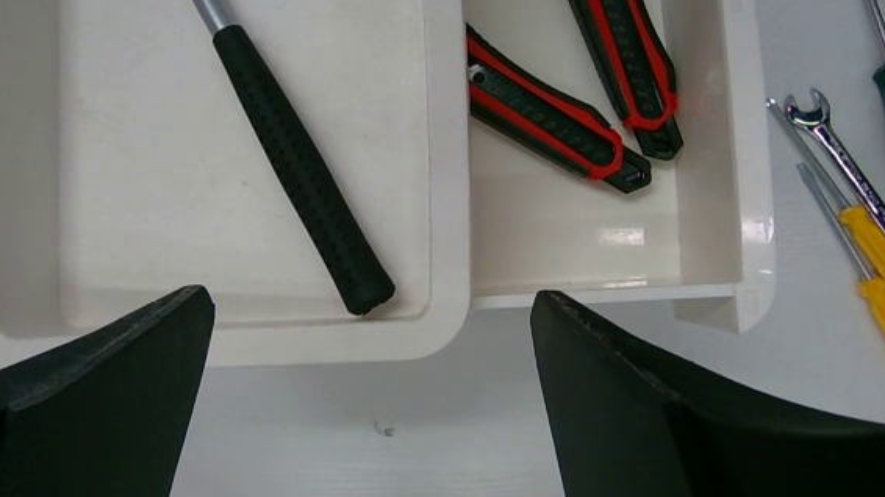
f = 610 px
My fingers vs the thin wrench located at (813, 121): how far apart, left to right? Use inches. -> Right: 12.3 inches
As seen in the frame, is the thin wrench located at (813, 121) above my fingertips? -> Yes
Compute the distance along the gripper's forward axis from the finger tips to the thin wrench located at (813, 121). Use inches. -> 10.3 inches
